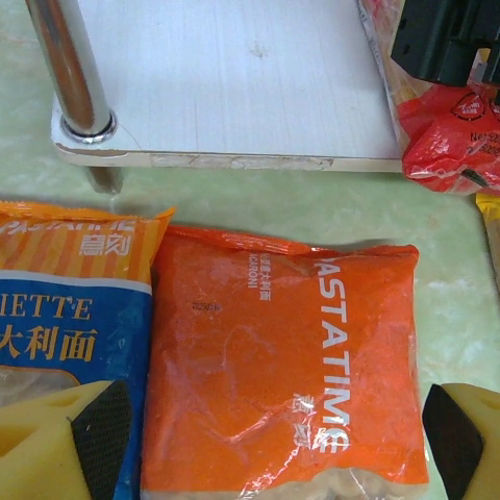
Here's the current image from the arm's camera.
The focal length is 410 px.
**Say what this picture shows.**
The picture shows an open gripper over bags of pasta lying on a green surface beside a white shelf with a metal post.

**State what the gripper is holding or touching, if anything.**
Nothing; the fingers are open.

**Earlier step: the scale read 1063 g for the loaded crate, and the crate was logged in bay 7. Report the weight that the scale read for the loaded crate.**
The scale read 1063 g for the loaded crate.

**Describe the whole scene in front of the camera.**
Packets of pasta lie on a pale green, marbled surface, with an orange one in the middle and a blue and orange one to its left. Behind them is a white shelf board with a metal post, and a red and clear packet sits at the upper right. Yellow gripper fingers with dark pads reach in from the lower left and right.

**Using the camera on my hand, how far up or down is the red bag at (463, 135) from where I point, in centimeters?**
up: 1.3

